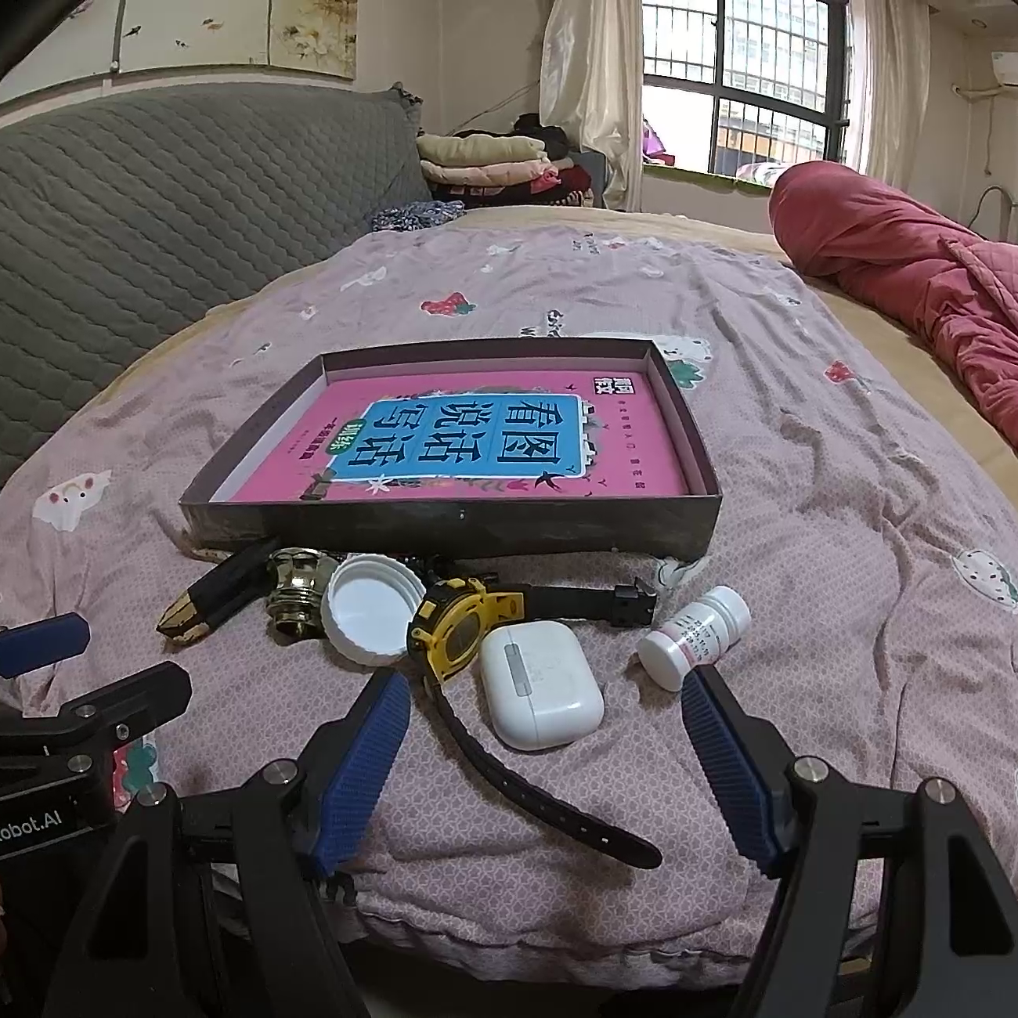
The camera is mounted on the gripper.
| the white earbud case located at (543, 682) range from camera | 18.1cm. |
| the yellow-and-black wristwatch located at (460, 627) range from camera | 19.6cm. |
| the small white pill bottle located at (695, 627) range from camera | 18.5cm. |
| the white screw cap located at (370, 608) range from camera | 19.9cm. |
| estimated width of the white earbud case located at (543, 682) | 4.4cm. |
